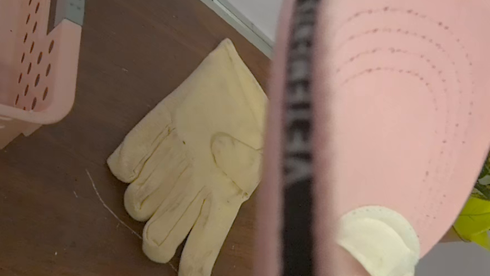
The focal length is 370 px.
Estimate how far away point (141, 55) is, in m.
0.363
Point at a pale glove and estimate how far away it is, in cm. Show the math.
Location: (189, 156)
Edge pixels: (151, 110), (241, 203)
Size in pixels = sqrt((241 - 151)**2 + (203 - 110)**2) = 129 px
Physical size ~ 13.0 cm
Depth = focal length * physical size / size in pixels = 370 * 13.0 / 129 = 37.3 cm
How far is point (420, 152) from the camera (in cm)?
12.0
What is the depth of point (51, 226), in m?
0.267
